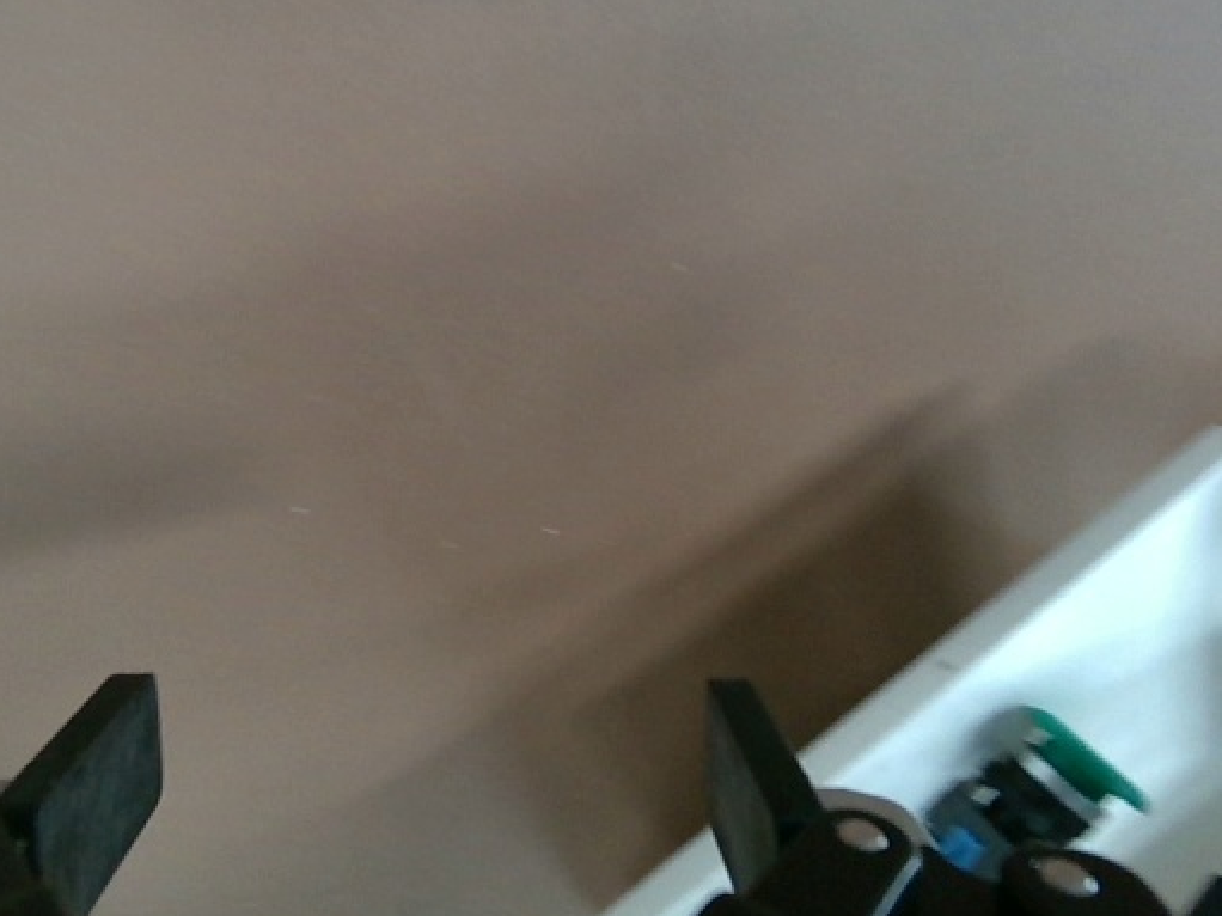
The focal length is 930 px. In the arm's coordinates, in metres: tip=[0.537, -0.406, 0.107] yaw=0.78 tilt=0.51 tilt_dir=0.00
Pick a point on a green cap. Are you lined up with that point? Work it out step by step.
Green cap: pixel (1077, 756)
Going straight down, the gripper lands at: (302, 444)
Offset right in the image ≈ 0.230 m
Offset up in the image ≈ -0.125 m
Image right, in the arm's axes = (cos(yaw), sin(yaw)) = (cos(0.78), sin(0.78)) = (0.711, 0.703)
Image up, in the arm's axes = (-sin(yaw), cos(yaw)) = (-0.703, 0.711)
Move = offset right · image right + offset up · image up = 0.230 · (0.711, 0.703) + (-0.125) · (-0.703, 0.711) = (0.251, 0.073) m
New position = tip + move = (0.537, -0.406) + (0.251, 0.073) = (0.788, -0.333) m
Distance to move = √(0.251² + 0.073²) = 0.261 m
Lined up (within 0.02 m)? 0.261 ≥ 0.02, so no
